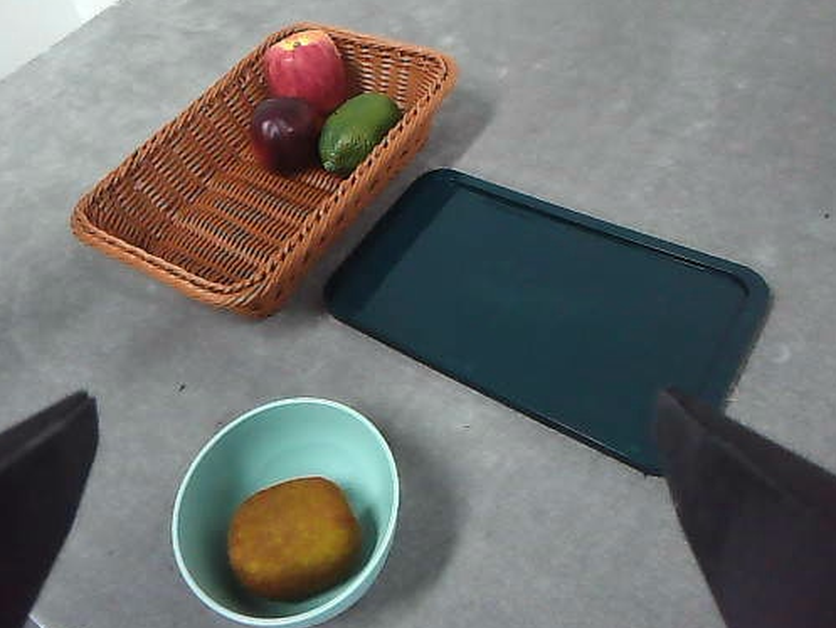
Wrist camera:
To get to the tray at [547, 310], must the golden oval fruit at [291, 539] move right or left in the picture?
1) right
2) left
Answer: 1) right
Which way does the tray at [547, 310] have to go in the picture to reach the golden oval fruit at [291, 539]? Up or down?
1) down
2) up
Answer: 1) down
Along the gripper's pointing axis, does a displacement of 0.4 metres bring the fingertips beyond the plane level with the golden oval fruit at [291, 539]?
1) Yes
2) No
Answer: 1) Yes
